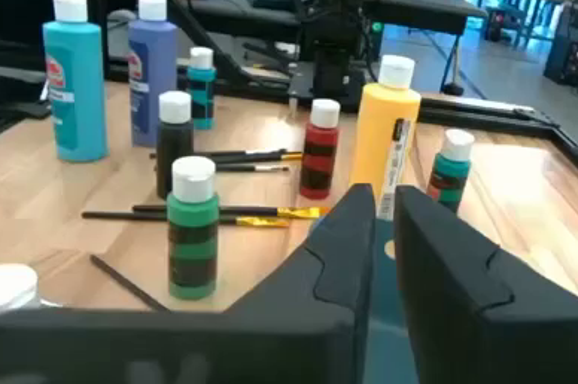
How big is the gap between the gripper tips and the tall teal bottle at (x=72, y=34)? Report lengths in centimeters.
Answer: 42.7 cm
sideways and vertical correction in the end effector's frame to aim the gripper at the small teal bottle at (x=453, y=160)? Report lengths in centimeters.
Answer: 8.7 cm to the right, then 10.1 cm down
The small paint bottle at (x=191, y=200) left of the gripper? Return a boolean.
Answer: True
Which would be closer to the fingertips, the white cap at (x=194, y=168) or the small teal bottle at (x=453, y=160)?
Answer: The white cap
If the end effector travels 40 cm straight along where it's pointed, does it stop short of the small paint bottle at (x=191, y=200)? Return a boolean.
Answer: False
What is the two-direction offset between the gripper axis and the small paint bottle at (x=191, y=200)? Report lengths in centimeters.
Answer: 10.9 cm to the left, then 7.9 cm down
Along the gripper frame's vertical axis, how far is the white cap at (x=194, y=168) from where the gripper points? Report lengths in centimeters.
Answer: 6.1 cm down
